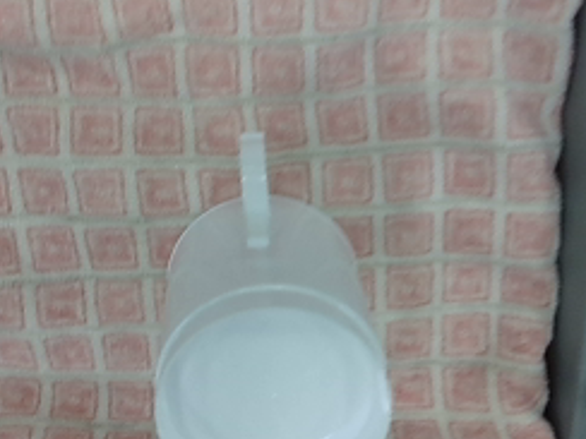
1. At what distance from the camera does the spot at pixel (x=380, y=44) appear?
The depth is 256 millimeters.
2. Estimate the distance that separates the spot at pixel (x=311, y=308) and the spot at pixel (x=572, y=133).
Roughly 126 millimeters.
3. Estimate the real-world distance between the spot at pixel (x=320, y=289) and the spot at pixel (x=51, y=173).
Somewhere around 118 millimeters.
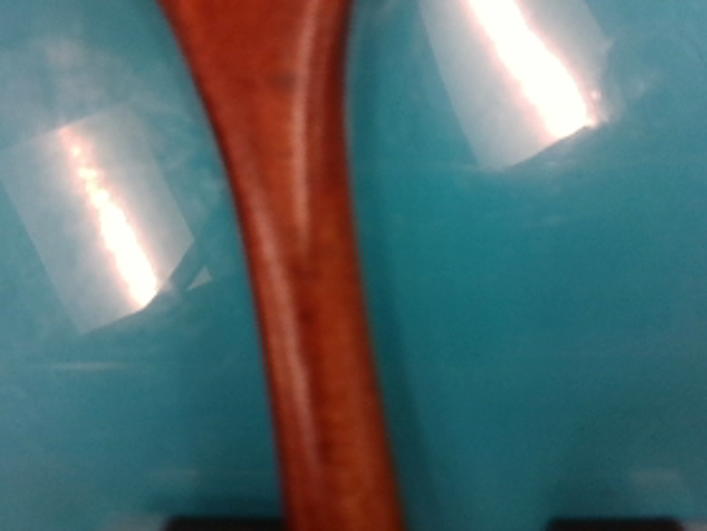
4. At what distance from the camera does the spot at pixel (x=579, y=378) appear?
The depth is 71 millimeters.
5. Estimate the distance that separates the spot at pixel (x=579, y=378) and the spot at pixel (x=241, y=448).
Roughly 32 millimeters.
6. Estimate the real-world distance between the spot at pixel (x=470, y=299) and the spot at pixel (x=109, y=357).
Somewhere around 34 millimeters.
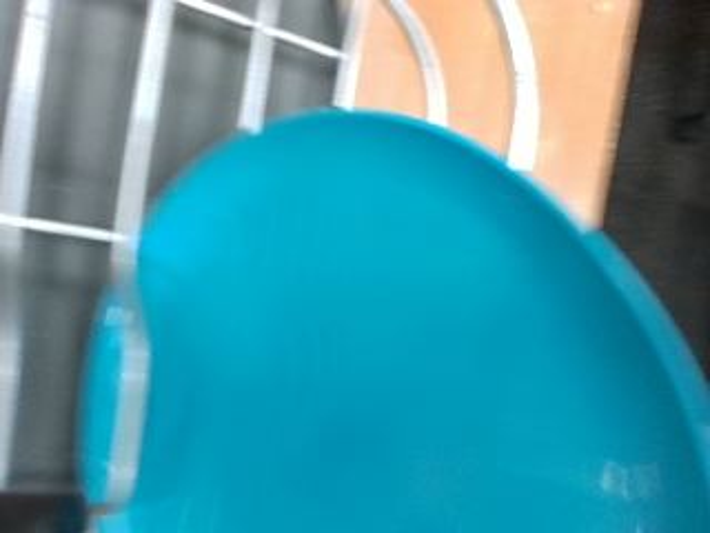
7. At what distance from the camera does the spot at pixel (x=187, y=245) appear?
The depth is 193 millimeters.
8. Estimate the distance that separates the spot at pixel (x=533, y=72) and the spot at pixel (x=32, y=314).
Roughly 250 millimeters.
9. Estimate the real-world distance between the spot at pixel (x=291, y=340) and the spot at pixel (x=657, y=38).
Somewhere around 1500 millimeters.
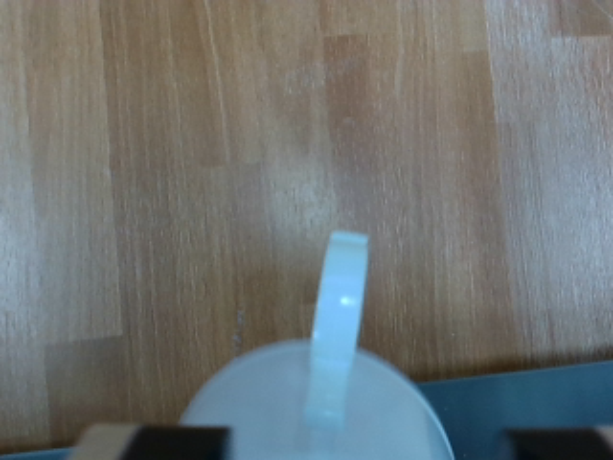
10. At what distance from the camera does the spot at pixel (x=31, y=169) appear?
The depth is 210 millimeters.
11. Estimate the distance that separates the spot at pixel (x=108, y=326) and the spot at pixel (x=31, y=169).
Roughly 62 millimeters.
12. Estimate the real-world distance between the spot at pixel (x=16, y=48) and the spot at pixel (x=347, y=58).
Somewhere around 120 millimeters.
